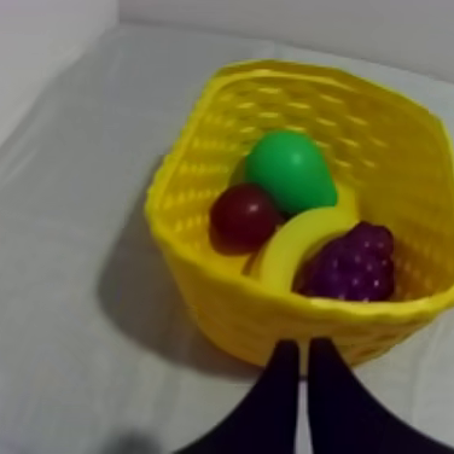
> Could a parallel gripper set to 2.4 centimetres close around the small red fruit? (yes/no)
No
> Distance of the pear @ [290, 169] relative to the banana @ [292, 242]? Tell me briefly.
The distance is about 5.9 centimetres.
> Of the grapes and the small red fruit, which lies nearer to the camera? Tell me briefly.
The grapes are the nearer one.
